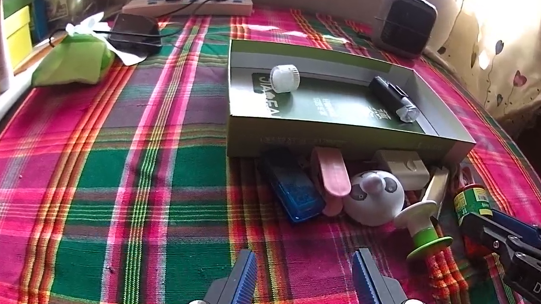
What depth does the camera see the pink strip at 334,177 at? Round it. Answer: About 16 centimetres
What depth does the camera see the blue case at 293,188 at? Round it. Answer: About 16 centimetres
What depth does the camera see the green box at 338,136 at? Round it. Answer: About 18 centimetres
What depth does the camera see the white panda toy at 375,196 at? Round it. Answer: About 17 centimetres
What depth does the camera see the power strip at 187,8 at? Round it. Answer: About 36 centimetres
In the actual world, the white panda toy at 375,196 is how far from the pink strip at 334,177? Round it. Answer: About 3 centimetres
